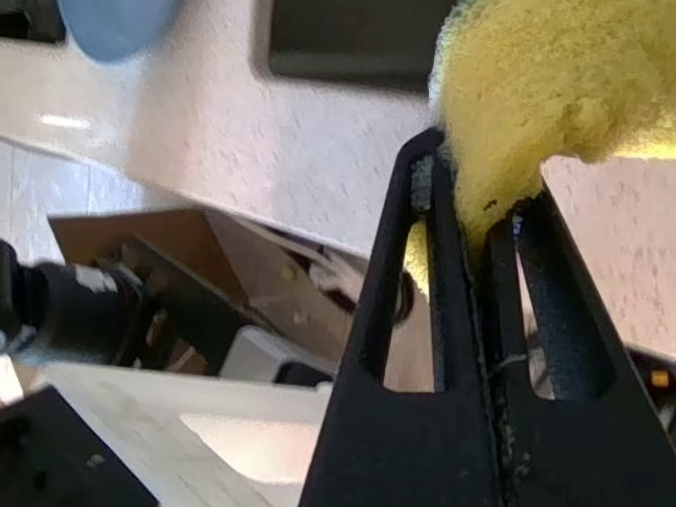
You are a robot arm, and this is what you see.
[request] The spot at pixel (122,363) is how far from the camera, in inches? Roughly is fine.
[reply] Maybe 27 in.
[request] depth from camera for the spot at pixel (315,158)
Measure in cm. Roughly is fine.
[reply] The spot at pixel (315,158) sits about 52 cm away.
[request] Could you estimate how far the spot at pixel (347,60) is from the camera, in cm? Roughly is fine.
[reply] Roughly 62 cm.
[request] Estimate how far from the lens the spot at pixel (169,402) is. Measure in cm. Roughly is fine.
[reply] Around 38 cm.
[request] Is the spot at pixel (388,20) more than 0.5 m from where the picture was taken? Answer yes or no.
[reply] Yes
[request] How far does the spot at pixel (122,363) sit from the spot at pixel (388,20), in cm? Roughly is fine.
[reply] About 36 cm.
